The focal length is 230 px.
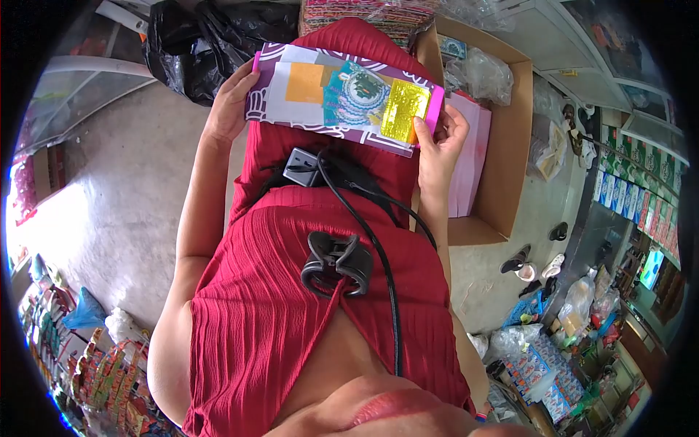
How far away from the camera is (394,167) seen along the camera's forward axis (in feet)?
1.16

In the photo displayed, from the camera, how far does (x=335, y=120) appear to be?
30.6 cm

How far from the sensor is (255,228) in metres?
0.18

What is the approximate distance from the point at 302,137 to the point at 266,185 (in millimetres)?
95

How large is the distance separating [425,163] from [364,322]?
0.24 meters

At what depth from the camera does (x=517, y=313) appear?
4.593 ft

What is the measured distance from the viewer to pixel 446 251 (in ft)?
1.19

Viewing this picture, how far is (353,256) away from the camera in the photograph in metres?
0.15

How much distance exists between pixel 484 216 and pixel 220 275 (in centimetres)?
91.4

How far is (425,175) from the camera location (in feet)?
1.03

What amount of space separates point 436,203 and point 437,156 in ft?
0.23

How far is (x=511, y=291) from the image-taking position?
1.27 metres

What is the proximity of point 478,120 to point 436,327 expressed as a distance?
86.2cm

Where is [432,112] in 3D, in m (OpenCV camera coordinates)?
(0.128, -0.179, 0.311)

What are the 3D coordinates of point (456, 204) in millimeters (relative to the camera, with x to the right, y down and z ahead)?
(428, -83, 851)

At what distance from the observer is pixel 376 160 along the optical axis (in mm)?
354

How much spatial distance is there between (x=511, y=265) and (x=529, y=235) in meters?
0.22

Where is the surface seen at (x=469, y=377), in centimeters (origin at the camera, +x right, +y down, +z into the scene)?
(11.6, 15.1, 16.2)
